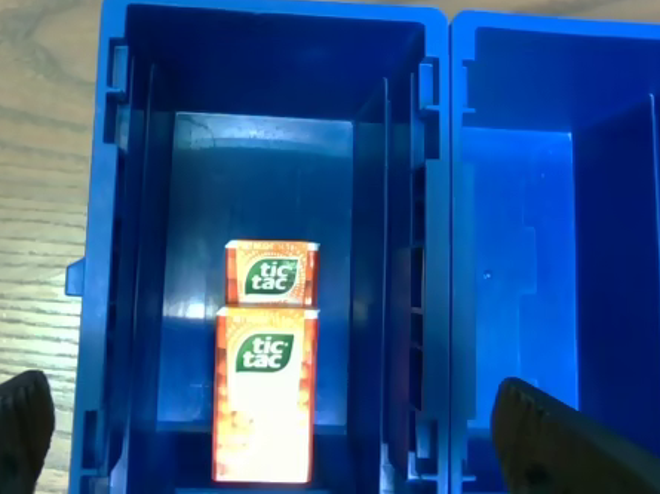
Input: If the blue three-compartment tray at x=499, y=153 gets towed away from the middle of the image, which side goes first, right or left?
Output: Right
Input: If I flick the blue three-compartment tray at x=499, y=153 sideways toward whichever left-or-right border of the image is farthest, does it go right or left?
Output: Left
